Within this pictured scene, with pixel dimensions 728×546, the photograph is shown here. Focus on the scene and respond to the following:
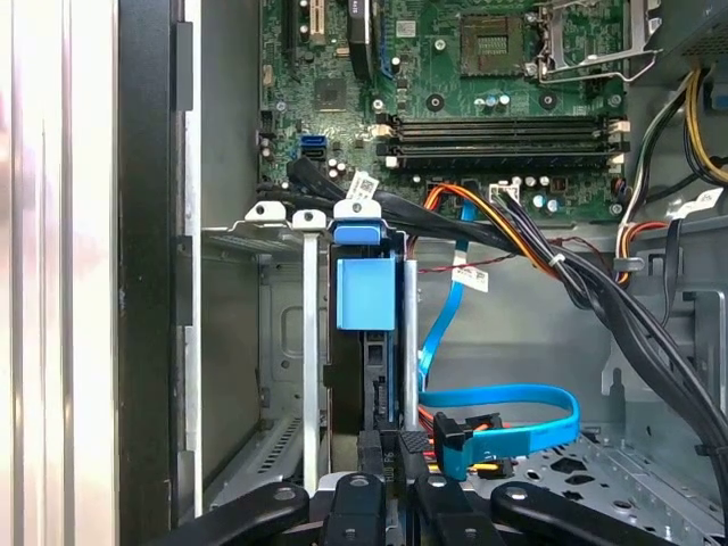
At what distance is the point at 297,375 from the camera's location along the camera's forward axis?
321 mm

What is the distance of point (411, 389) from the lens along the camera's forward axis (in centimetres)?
17.5

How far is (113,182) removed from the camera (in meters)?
0.336

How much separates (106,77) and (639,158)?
1.262 feet

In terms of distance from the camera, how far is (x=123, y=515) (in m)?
0.153

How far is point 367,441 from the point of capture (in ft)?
0.500

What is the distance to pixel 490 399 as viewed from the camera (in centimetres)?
19.8

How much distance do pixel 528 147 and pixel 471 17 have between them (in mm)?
97

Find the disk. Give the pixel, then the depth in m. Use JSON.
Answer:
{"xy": [381, 364], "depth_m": 0.170}

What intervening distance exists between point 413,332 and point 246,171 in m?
0.161

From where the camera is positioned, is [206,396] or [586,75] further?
[586,75]

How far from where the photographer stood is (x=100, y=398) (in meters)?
0.336

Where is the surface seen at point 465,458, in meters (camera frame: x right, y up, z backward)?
(0.036, -0.063, -0.157)

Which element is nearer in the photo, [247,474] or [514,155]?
[247,474]

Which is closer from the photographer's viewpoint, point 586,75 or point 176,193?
point 176,193

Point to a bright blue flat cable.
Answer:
(501, 398)

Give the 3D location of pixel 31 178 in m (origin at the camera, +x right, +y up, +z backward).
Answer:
(-0.252, 0.078, -0.340)

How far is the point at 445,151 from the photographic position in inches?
11.60

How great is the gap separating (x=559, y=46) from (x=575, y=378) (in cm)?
22.4
